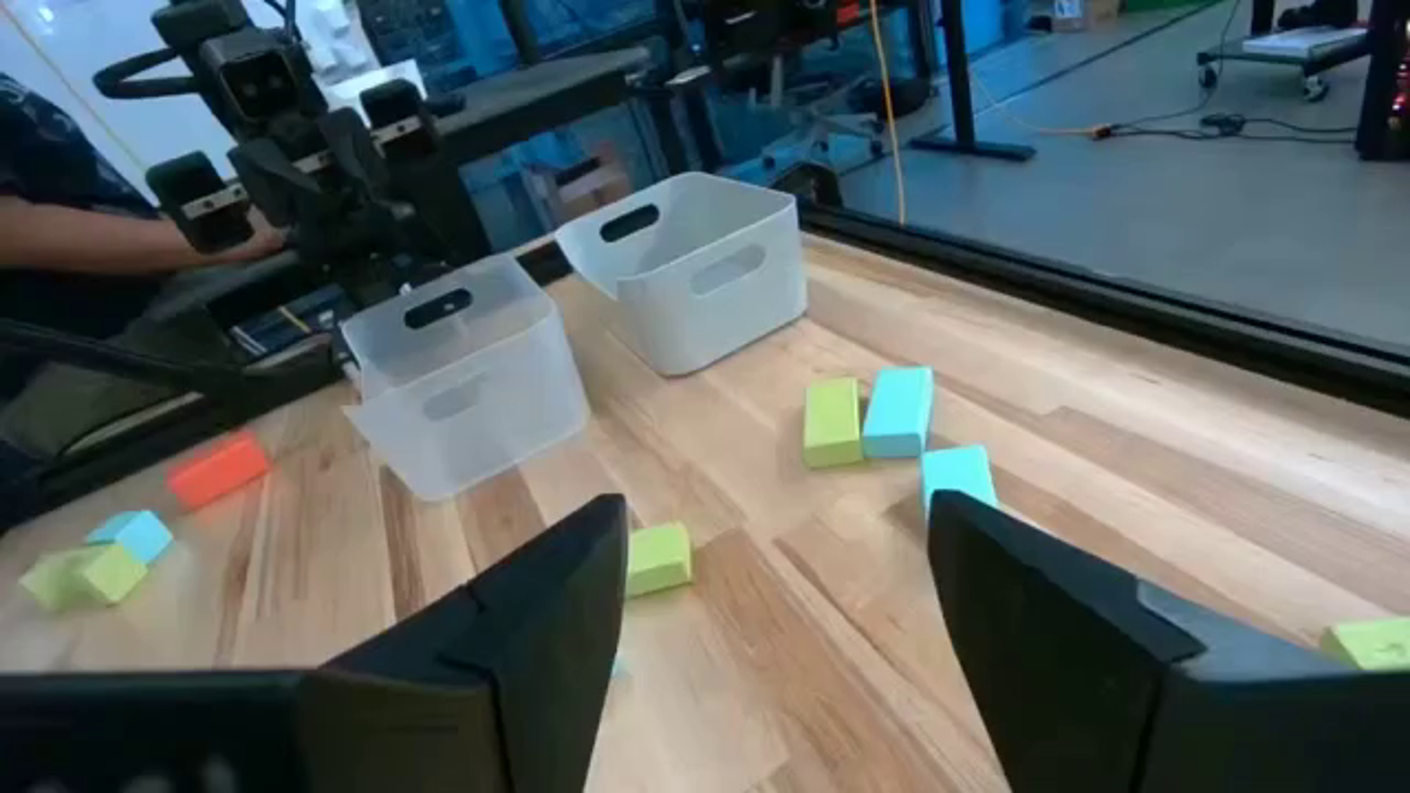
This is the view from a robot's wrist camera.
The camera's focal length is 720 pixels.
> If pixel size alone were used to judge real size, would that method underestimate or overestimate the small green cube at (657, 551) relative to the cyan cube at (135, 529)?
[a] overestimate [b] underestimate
a
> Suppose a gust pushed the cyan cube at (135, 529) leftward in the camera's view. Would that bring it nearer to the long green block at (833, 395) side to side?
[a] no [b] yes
a
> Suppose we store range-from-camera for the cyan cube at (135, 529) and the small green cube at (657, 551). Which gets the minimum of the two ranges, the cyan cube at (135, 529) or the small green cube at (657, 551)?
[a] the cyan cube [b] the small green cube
b
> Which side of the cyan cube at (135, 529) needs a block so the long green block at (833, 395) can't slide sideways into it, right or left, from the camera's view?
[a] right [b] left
a
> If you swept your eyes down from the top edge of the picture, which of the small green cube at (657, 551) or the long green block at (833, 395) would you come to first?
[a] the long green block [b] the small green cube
a
